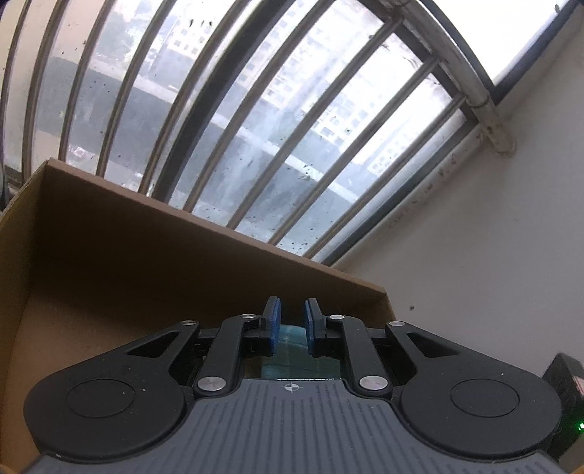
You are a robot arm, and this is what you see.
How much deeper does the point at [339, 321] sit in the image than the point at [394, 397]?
4.4 cm

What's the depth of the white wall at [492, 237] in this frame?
53.4 cm

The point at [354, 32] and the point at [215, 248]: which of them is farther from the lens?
the point at [354, 32]

